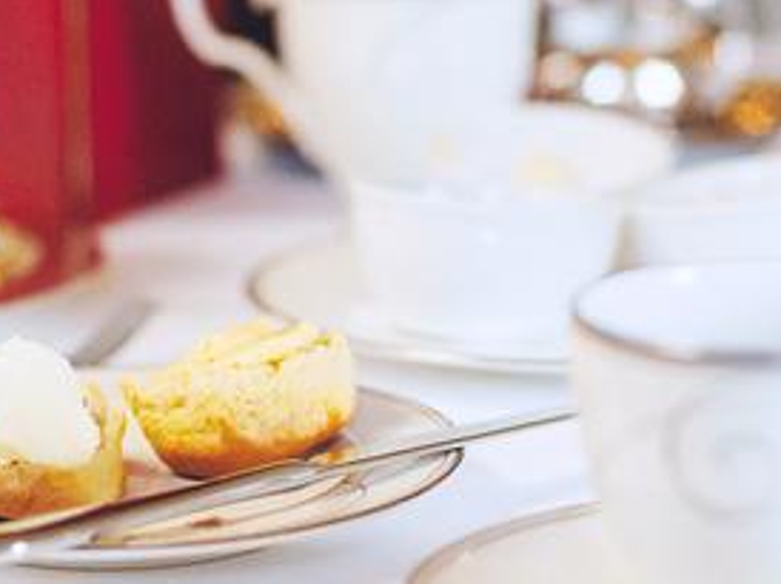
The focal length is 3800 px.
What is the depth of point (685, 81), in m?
1.45
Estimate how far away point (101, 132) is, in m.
1.34
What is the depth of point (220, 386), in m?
0.94
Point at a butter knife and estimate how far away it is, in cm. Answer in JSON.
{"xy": [220, 494], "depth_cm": 90.2}
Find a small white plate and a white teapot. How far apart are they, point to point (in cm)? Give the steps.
Small white plate: pixel (155, 545), depth ≈ 88.8 cm
White teapot: pixel (380, 24), depth ≈ 130.5 cm
Difference in the image plane ≈ 13.6 cm
Depth difference = 130.5 - 88.8 = 41.7 cm
Total distance = sqrt(difference in the image plane^2 + depth difference^2) = sqrt(13.6^2 + 41.7^2) = 43.9 cm
